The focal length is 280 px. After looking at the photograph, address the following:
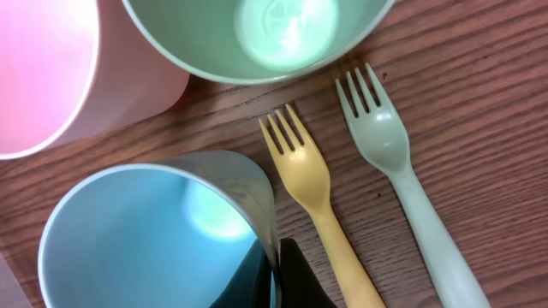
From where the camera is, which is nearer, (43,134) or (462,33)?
(43,134)

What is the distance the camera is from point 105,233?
10.5 cm

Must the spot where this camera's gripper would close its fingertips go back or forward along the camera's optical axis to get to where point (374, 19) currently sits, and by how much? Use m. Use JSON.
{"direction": "back", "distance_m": 0.031}

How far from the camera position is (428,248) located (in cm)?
14.9

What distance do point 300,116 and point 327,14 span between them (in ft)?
0.18

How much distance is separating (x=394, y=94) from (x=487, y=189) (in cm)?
7.1

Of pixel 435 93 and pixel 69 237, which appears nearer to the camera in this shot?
pixel 69 237

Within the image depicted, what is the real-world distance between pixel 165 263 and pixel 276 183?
0.07 meters

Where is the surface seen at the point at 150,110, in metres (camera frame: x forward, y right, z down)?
(0.131, -0.057, -0.020)

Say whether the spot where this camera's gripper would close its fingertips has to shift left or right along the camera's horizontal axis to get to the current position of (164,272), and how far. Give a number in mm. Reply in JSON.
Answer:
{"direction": "left", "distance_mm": 48}

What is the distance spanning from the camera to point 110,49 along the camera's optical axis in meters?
0.08

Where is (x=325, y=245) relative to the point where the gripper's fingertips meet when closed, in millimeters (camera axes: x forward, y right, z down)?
(60, 30, 17)

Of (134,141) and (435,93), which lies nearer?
(435,93)

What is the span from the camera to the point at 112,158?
0.17 meters

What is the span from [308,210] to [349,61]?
0.272 feet

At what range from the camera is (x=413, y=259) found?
15.8 centimetres

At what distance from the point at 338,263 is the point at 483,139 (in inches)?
3.96

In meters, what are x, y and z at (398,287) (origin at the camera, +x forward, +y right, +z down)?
(0.161, 0.074, 0.079)

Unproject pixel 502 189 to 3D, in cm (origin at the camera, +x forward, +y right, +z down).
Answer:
(14.5, 12.2, 1.9)

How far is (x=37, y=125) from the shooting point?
3.86 inches

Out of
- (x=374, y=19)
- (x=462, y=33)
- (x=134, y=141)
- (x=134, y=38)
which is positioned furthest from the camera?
(x=134, y=141)

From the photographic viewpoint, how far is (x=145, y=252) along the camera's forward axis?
12.2 centimetres

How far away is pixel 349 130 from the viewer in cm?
15.1

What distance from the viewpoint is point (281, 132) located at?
0.15m

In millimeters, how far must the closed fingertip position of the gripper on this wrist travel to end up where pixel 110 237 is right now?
64

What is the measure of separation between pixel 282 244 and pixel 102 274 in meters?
0.07

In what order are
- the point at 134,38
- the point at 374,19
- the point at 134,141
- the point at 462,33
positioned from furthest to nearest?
the point at 134,141 > the point at 462,33 > the point at 134,38 > the point at 374,19
